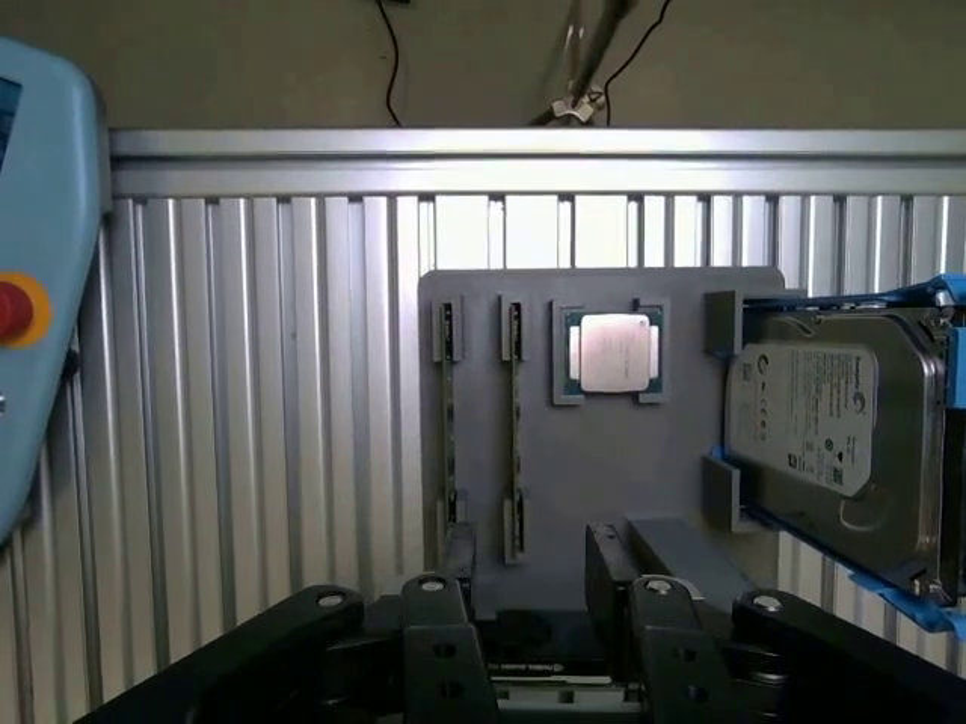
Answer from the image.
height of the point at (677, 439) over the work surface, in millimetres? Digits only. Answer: 0
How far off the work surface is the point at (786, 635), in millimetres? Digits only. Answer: 247
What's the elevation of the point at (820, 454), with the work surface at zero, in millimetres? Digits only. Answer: 93
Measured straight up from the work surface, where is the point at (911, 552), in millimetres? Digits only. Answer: 141
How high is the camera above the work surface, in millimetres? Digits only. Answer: 338
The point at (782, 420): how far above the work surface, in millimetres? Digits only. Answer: 65
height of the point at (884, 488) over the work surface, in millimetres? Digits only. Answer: 129
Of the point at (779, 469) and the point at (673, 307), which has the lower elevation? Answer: point at (673, 307)
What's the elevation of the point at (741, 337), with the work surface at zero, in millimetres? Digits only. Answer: 26
